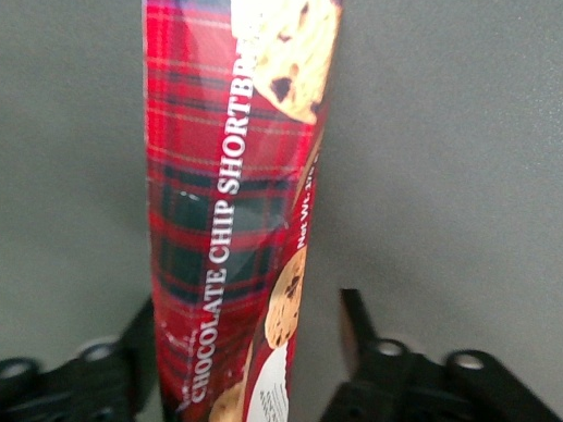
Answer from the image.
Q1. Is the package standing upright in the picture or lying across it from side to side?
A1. It runs up and down the picture, with its printed name reading from bottom to top.

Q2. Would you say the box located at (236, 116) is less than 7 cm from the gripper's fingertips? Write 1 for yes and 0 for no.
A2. 0

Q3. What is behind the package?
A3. A plain grey surface is behind it.

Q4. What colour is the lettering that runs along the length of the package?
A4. White

